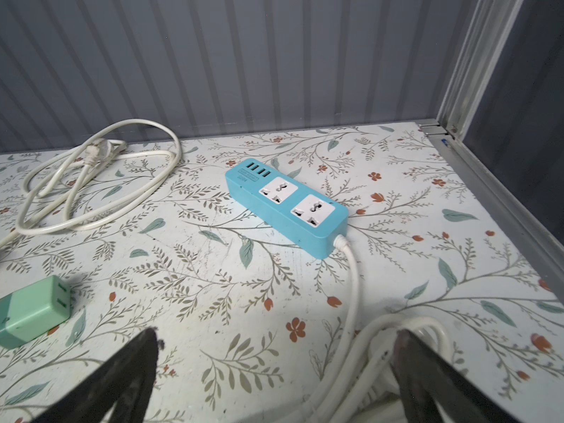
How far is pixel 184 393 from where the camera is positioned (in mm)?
174

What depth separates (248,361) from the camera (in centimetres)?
18.4

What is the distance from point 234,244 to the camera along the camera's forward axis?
264 mm

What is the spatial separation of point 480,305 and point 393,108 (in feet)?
1.17

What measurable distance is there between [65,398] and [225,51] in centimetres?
44.4

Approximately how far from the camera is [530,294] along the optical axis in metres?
0.20

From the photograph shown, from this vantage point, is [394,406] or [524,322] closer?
[394,406]

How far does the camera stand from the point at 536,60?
0.29 metres

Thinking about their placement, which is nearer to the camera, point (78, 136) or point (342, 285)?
point (342, 285)

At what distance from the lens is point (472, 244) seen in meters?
0.24

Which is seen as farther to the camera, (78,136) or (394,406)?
(78,136)

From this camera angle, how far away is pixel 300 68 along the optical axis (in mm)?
407

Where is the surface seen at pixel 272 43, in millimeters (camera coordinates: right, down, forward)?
(-16, -255, 383)

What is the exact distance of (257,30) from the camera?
372 mm

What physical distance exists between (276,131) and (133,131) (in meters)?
0.30

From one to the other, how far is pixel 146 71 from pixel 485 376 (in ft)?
1.85

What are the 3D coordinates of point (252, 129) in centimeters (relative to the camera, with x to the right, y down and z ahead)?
(-6.1, -15.6, 48.0)
